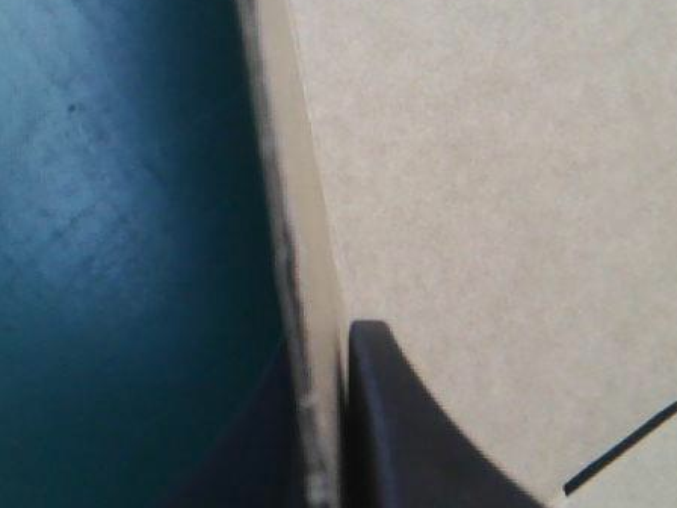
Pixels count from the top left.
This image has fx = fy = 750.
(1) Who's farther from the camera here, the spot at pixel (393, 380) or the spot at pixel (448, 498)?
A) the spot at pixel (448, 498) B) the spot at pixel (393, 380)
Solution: B
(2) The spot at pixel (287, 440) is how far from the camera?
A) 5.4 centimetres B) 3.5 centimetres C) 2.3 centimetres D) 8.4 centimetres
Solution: D
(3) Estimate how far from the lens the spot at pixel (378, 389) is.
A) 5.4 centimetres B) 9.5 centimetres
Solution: B
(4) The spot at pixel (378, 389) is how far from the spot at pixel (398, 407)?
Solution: 0.5 centimetres
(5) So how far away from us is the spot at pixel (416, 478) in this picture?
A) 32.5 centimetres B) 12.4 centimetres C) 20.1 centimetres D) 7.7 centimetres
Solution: D
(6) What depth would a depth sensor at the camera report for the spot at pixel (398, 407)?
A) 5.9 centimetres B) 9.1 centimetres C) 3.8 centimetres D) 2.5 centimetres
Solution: B
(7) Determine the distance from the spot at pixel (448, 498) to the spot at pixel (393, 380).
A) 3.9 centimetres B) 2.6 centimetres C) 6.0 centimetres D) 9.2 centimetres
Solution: B
